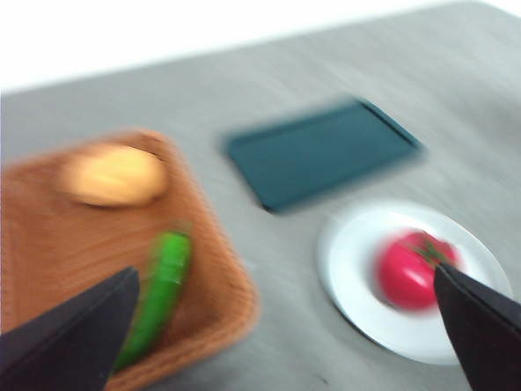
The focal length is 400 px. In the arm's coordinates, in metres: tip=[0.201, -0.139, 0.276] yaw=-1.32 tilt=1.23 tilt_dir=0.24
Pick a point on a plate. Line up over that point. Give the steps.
Plate: pixel (352, 260)
Going straight down, the gripper lands: below the picture
Gap right in the picture ≈ 0.074 m
Gap up in the picture ≈ 0.204 m
Picture right, in the arm's axes = (cos(yaw), sin(yaw)) = (cos(-1.32), sin(-1.32)) = (0.248, -0.969)
Picture up, in the arm's axes = (-sin(yaw), cos(yaw)) = (0.969, 0.248)
Move = gap right × picture right + gap up × picture up = 0.074 × (0.248, -0.969) + 0.204 × (0.969, 0.248) = (0.216, -0.021) m
Goal = tip + move = (0.201, -0.139) + (0.216, -0.021) = (0.417, -0.160) m
Distance to move = √(0.216² + (-0.021)²) = 0.217 m
Lined up already (within 0.02 m)? 0.217 ≥ 0.02, so no
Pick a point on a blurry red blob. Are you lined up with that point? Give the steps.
Blurry red blob: pixel (409, 270)
Going straight down, the gripper lands: below the picture
Gap right in the picture ≈ 0.113 m
Gap up in the picture ≈ 0.150 m
Picture right, in the arm's axes = (cos(yaw), sin(yaw)) = (cos(-1.32), sin(-1.32)) = (0.248, -0.969)
Picture up, in the arm's axes = (-sin(yaw), cos(yaw)) = (0.969, 0.248)
Move = gap right × picture right + gap up × picture up = 0.113 × (0.248, -0.969) + 0.150 × (0.969, 0.248) = (0.173, -0.072) m
Goal = tip + move = (0.201, -0.139) + (0.173, -0.072) = (0.374, -0.211) m
Distance to move = √(0.173² + (-0.072)²) = 0.187 m
Lined up (within 0.02 m)? 0.187 ≥ 0.02, so no
